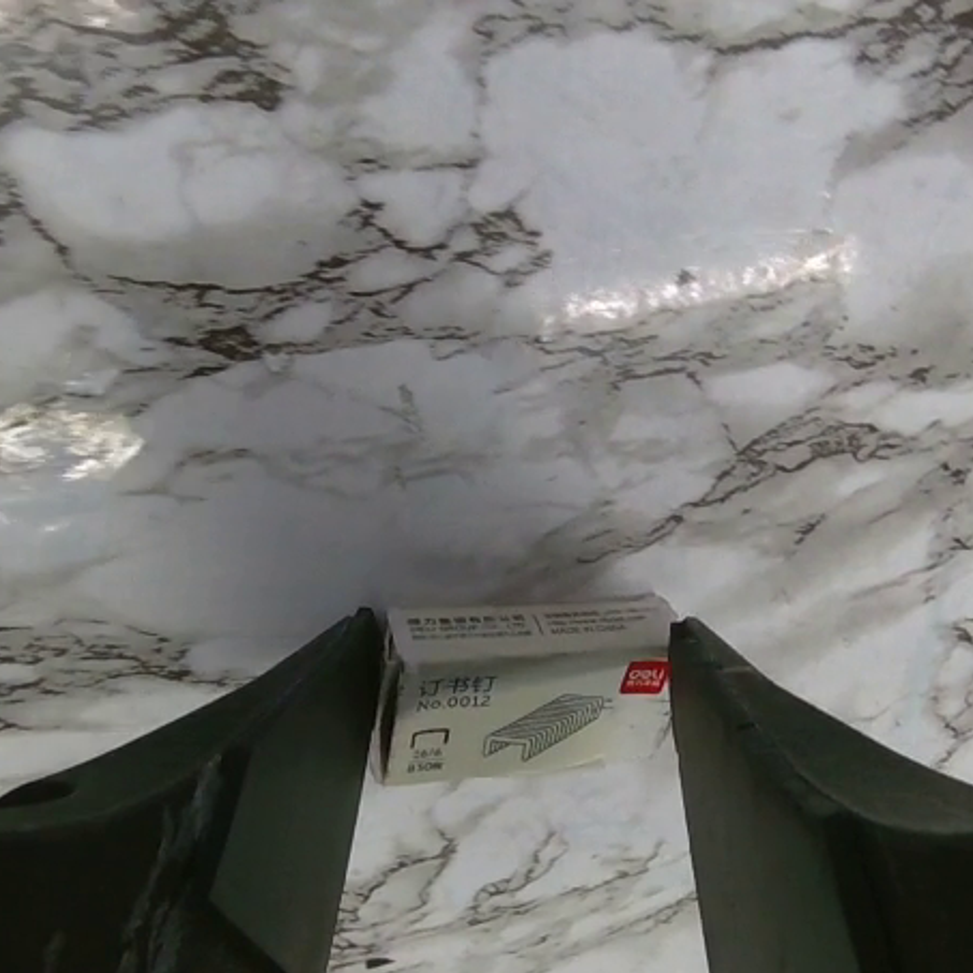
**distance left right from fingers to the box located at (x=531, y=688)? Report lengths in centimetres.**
0.2 right

